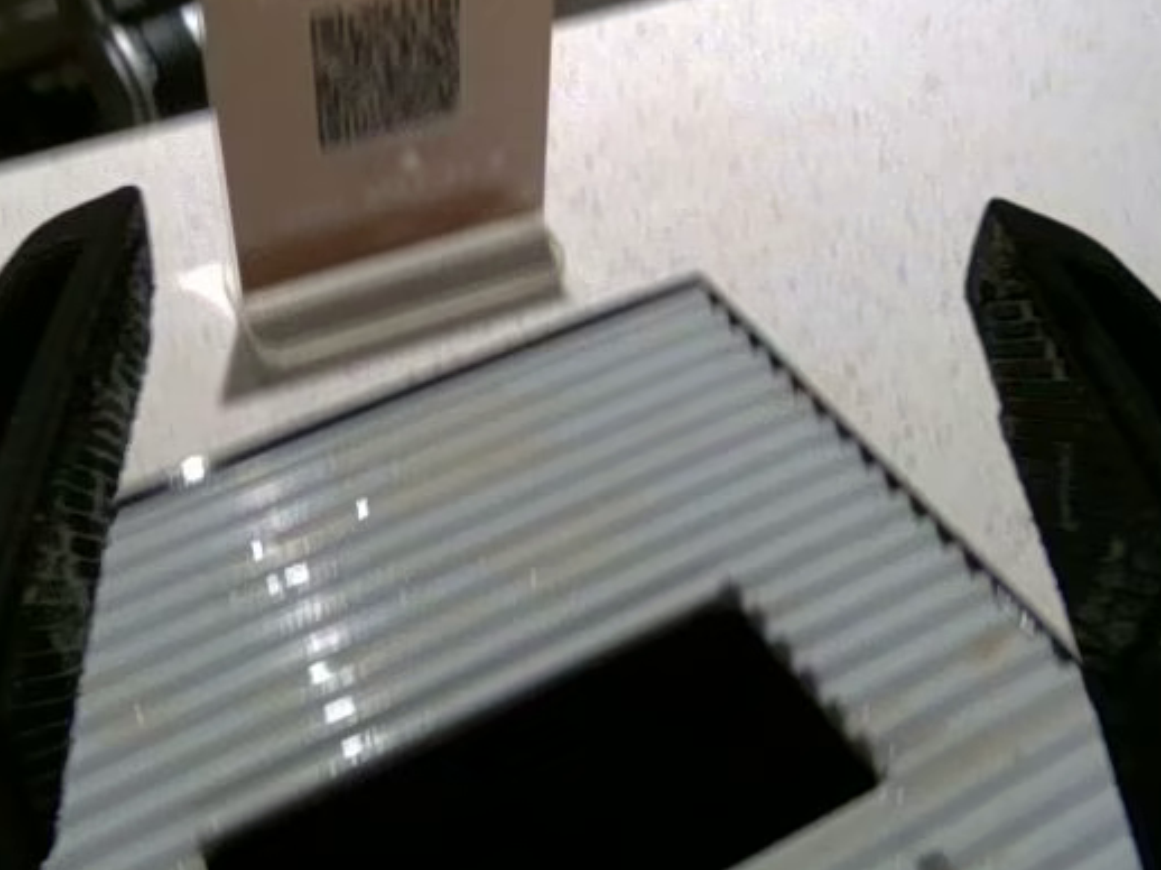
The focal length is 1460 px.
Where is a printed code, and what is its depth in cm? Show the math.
Position in the image: (386, 43)
Opposite edges: (313, 81), (458, 50)
Span in the image = √((458 − 313)² + (81 − 50)²) = 148 px
True span ≈ 4.2 cm
Depth = focal length × true span ÷ span in the image = 1460 × 4.2 ÷ 148 = 41.4 cm
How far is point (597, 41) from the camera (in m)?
0.548
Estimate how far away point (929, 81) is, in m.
0.528
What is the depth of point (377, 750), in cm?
16.3
